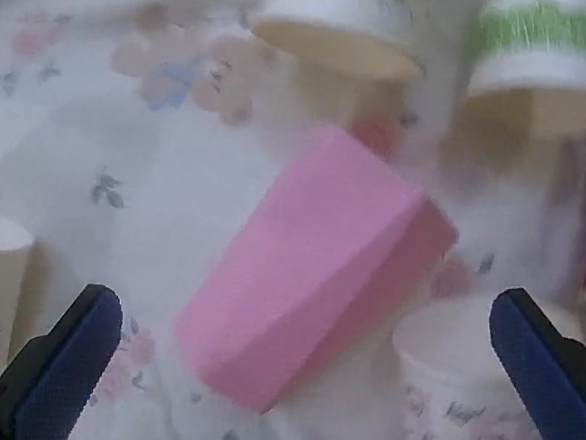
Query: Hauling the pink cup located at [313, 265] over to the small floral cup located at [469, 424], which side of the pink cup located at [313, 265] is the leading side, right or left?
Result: right
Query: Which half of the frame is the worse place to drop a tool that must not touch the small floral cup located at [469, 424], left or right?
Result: right
